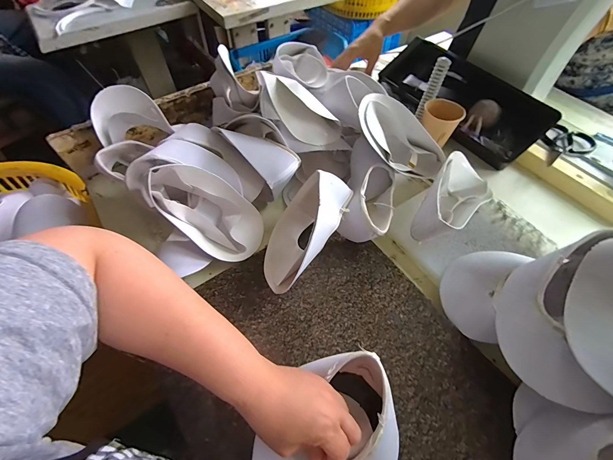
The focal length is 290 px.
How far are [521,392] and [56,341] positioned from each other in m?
0.455

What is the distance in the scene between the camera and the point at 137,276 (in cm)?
26.1

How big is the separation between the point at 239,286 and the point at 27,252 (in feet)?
0.801

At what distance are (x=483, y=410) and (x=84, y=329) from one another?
0.412 metres

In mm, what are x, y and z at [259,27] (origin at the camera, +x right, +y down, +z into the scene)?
(-207, -885, 1280)

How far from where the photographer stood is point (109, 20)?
37.87 inches

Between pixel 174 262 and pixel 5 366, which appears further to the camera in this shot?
pixel 174 262

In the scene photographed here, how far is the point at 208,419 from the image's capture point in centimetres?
33.3

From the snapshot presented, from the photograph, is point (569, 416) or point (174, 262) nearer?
point (569, 416)

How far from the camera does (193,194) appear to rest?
19.00 inches

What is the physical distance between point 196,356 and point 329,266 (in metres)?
0.227

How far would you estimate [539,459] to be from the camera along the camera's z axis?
0.295 m

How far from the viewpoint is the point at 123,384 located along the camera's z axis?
788 millimetres

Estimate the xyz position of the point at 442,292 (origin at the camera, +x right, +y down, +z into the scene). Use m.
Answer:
(0.192, 0.088, 0.413)

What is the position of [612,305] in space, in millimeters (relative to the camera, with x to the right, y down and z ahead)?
(298, 73, 285)

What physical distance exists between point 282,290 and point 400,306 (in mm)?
166

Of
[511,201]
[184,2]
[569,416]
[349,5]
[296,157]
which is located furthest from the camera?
[349,5]

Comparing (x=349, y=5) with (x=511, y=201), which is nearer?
(x=511, y=201)

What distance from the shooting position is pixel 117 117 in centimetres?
48.1

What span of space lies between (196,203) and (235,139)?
4.75 inches

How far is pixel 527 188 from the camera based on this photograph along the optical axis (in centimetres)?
55.7

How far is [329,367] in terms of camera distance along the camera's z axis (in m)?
0.323

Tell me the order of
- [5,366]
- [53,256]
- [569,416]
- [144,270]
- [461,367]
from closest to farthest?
[5,366] < [53,256] < [144,270] < [569,416] < [461,367]
